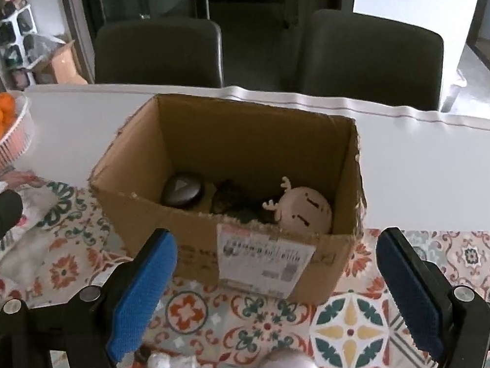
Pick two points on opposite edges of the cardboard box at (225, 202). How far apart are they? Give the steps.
True size ~ 19.7 cm
Endpoints: (213, 284), (241, 102)
Apparent size = sqrt((241 - 213)**2 + (284 - 102)**2) = 184 px
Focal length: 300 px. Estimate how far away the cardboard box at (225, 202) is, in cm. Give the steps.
Depth = focal length * true size / apparent size = 300 * 19.7 / 184 = 32.1 cm
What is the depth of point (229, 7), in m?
3.033
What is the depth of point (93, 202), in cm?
39.5
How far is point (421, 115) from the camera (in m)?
0.563
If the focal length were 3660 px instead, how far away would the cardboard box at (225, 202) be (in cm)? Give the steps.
Depth = focal length * true size / apparent size = 3660 * 19.7 / 184 = 391.9 cm
